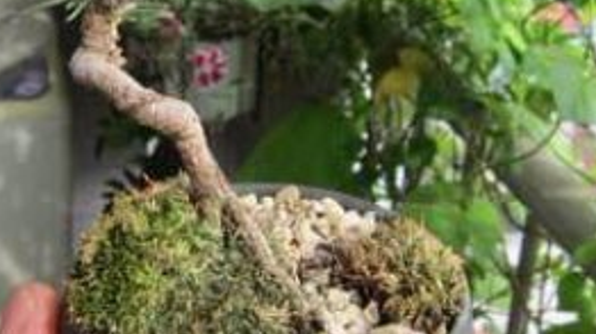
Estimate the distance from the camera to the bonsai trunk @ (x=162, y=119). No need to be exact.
11 in
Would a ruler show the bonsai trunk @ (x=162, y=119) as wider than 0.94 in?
No
